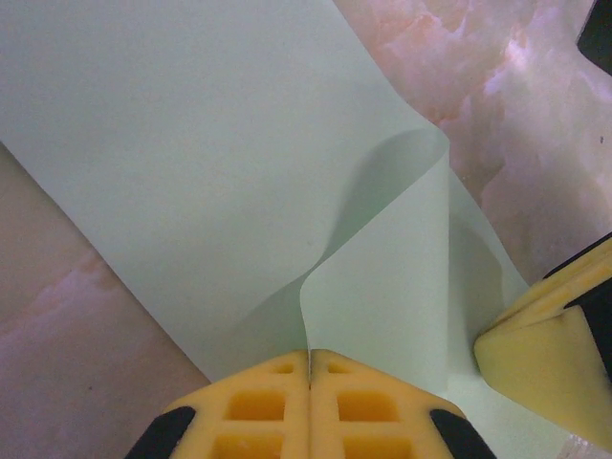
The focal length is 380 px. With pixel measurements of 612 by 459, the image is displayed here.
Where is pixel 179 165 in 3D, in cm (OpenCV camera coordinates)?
(-3.1, -1.5, 9.2)

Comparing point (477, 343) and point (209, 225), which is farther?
point (477, 343)

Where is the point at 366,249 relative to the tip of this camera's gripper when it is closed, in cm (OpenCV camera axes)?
(1.6, -2.4, 1.3)

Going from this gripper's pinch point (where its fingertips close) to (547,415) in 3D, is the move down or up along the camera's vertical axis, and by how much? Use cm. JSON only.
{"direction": "down", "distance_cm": 1.9}

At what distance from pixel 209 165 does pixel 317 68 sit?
0.046 metres

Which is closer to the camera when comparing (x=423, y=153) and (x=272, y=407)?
(x=272, y=407)

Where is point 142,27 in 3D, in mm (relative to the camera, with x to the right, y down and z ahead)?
(-41, -50, 93)

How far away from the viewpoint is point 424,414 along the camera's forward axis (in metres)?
0.062

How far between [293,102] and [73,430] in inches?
3.69

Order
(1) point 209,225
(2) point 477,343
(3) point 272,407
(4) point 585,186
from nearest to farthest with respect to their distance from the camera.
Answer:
(3) point 272,407
(1) point 209,225
(2) point 477,343
(4) point 585,186

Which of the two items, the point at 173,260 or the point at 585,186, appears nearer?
the point at 173,260

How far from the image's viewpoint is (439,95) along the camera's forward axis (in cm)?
13.1

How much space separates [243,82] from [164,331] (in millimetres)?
67

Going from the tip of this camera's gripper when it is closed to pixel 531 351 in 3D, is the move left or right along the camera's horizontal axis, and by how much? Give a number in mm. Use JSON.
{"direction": "right", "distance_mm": 58}

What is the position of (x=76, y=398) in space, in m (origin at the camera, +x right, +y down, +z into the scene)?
(-0.047, 0.035, 0.076)

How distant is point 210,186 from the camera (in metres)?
0.094

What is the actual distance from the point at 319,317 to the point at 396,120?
68 millimetres

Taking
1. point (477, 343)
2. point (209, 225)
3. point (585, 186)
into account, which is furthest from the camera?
point (585, 186)

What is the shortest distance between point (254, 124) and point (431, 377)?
89mm

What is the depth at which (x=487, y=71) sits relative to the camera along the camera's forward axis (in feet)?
0.472

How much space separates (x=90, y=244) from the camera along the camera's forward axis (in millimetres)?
81

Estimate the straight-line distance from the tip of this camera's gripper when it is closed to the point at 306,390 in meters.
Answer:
0.025

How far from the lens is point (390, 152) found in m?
0.119

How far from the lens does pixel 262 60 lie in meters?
0.105

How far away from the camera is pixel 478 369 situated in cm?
12.0

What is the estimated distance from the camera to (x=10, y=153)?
0.256ft
